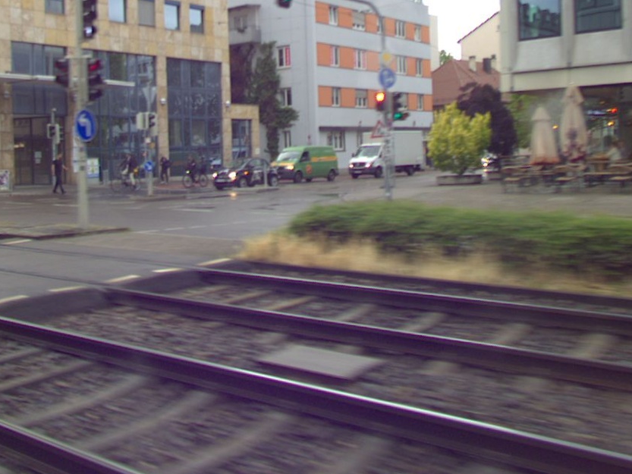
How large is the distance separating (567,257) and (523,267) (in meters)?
0.54

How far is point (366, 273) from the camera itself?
9.07 m

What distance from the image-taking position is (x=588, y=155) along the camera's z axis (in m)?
24.5

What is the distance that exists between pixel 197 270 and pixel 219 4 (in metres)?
39.8

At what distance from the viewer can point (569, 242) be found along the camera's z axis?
826 centimetres

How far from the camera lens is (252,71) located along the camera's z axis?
192 ft

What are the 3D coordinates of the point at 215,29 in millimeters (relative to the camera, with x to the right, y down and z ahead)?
(-6253, -12529, 45845)

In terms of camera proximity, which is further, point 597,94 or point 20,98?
point 20,98

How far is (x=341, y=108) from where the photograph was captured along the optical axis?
58.7m

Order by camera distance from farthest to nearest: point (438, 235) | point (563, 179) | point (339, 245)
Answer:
1. point (563, 179)
2. point (339, 245)
3. point (438, 235)

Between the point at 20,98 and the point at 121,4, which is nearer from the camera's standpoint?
the point at 20,98

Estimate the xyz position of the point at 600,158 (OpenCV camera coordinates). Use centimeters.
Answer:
(969, -266, 2722)

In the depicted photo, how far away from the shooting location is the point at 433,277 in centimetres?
870

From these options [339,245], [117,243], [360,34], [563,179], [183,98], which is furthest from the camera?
[360,34]

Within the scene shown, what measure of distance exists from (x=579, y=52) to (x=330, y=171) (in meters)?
21.2

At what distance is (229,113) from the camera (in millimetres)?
47366

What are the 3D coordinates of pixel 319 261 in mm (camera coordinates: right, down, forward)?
(34, 280, 9429)

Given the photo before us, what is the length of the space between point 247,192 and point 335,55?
29218 mm

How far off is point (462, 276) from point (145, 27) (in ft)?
120

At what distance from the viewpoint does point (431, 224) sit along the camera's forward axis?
9.11m

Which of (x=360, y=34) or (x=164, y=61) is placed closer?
(x=164, y=61)

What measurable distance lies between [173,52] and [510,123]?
19758mm

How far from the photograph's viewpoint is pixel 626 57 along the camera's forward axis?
24903 mm
